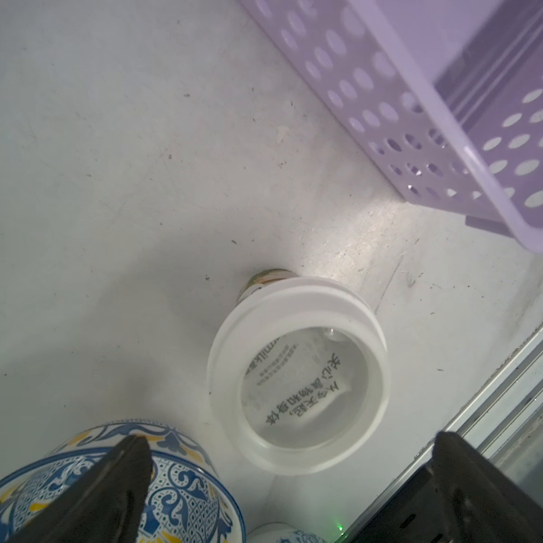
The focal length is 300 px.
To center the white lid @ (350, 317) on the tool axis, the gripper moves 2.4cm right and 2.7cm up.
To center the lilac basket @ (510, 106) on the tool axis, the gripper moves 12.7cm right and 8.9cm up.
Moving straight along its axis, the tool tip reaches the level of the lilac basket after 12.8cm.
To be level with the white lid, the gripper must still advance 2.6cm.
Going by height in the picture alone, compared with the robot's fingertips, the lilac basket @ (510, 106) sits higher.
